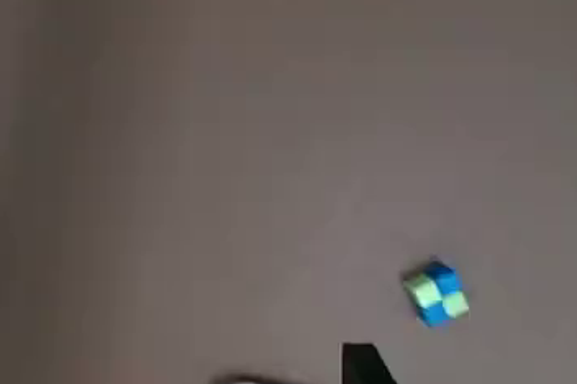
Operator: How far from the camera would you say the tiny multicoloured cube is?
(1) 22.5 inches (2) 91.5 inches (3) 11.2 inches (4) 45.4 inches
Robot: (1)
Operator: Please work out how wide the tiny multicoloured cube is.
(1) 0.8 inches (2) 1.8 inches (3) 8.3 inches (4) 3.8 inches
Robot: (2)
